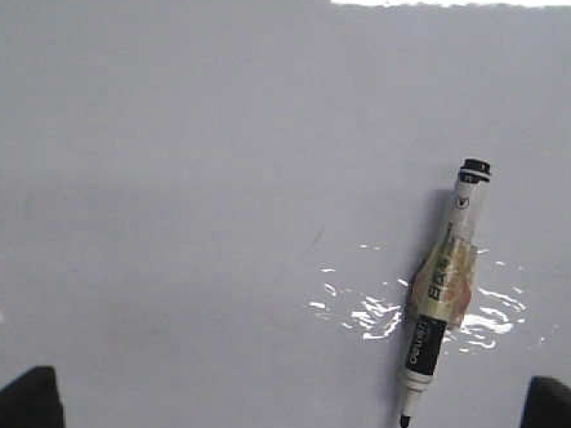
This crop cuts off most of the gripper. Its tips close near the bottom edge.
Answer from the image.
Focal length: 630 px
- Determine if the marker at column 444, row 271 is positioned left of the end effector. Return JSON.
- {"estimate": false}
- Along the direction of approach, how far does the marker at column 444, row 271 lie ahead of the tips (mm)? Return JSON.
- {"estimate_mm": 184}
